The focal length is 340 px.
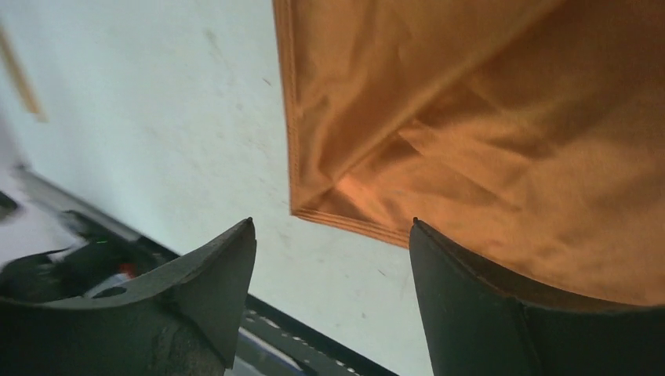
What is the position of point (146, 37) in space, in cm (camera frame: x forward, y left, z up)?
(28.3, 16.0, 12.8)

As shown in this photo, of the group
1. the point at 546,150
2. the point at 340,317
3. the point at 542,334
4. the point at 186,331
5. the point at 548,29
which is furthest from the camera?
the point at 340,317

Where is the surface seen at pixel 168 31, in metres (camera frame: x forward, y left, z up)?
(0.266, 0.133, 0.125)

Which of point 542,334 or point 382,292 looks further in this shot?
point 382,292

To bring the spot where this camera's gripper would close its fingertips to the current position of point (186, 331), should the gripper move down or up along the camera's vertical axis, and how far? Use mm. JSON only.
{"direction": "down", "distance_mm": 18}

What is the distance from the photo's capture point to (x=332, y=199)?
25.3 centimetres

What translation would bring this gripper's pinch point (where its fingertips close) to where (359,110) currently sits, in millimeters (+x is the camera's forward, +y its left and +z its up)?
(56, -16, 64)

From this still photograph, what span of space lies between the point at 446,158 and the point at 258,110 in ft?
0.467

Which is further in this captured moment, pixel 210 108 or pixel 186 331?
pixel 210 108

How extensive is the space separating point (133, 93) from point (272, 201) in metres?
0.180

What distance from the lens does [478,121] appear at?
175 mm

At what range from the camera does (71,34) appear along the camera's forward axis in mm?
339

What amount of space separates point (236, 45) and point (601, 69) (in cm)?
21.2

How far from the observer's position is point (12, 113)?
0.521 meters

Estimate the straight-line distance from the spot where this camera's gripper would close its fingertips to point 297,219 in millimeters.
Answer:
141

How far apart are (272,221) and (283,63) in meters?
0.142

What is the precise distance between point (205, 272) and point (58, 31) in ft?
1.327

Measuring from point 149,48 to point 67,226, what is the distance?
0.469 m

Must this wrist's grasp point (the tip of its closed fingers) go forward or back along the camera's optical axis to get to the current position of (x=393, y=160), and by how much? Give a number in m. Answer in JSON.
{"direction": "forward", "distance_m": 0.061}

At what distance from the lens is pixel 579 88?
0.148 meters

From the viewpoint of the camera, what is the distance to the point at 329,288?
306 millimetres

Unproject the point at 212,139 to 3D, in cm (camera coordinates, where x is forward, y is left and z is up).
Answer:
(29.8, 10.9, 4.3)

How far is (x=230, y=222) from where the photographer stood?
0.340 m

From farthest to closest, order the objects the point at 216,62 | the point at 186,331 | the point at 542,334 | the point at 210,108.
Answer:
the point at 210,108 → the point at 216,62 → the point at 186,331 → the point at 542,334

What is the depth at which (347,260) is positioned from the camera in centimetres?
27.7

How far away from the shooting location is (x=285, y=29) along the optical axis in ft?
0.684

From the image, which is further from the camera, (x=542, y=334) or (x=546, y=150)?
(x=546, y=150)
